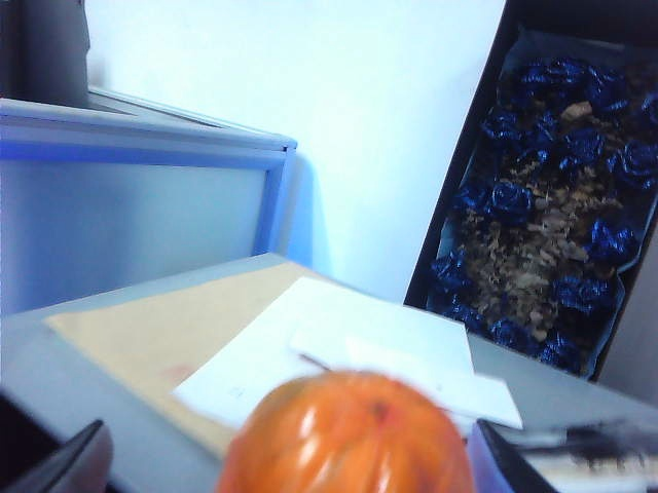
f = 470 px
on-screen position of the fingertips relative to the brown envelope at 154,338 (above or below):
below
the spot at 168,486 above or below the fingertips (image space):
below
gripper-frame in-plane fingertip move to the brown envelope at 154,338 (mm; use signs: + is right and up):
-99, -109
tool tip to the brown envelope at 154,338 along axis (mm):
141
